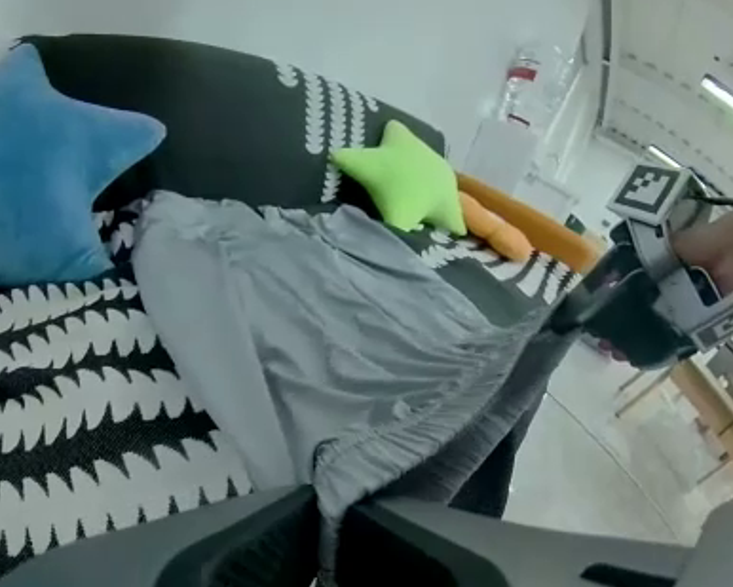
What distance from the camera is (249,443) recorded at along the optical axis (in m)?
0.14

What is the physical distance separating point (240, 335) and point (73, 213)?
0.21 metres

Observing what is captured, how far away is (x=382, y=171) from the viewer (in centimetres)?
64.2

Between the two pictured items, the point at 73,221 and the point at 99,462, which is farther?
the point at 73,221

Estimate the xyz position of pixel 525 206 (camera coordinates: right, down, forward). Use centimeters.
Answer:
(55.5, -31.5, 96.7)

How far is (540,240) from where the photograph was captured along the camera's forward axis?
931 mm

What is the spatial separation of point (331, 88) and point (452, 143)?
2.641 ft

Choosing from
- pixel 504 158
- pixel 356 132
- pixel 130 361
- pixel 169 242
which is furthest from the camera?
pixel 504 158

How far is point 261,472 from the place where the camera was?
13.5 cm

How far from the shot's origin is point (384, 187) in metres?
0.65

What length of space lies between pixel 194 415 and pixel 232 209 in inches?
14.76

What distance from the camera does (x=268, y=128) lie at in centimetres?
48.9

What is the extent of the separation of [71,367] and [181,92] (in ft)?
1.42

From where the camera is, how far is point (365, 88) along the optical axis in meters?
0.72

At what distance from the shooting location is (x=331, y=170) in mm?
644

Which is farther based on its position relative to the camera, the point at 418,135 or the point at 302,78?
the point at 418,135

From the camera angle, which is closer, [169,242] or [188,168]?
[169,242]

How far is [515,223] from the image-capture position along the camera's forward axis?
3.178ft

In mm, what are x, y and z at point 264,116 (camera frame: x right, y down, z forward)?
(-173, -329, 475)

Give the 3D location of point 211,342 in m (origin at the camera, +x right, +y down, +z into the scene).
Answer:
(-0.113, 0.034, 0.189)

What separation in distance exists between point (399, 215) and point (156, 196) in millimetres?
475

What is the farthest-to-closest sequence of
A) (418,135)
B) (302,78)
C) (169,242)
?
(418,135) > (302,78) > (169,242)

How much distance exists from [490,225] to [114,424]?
0.87 m
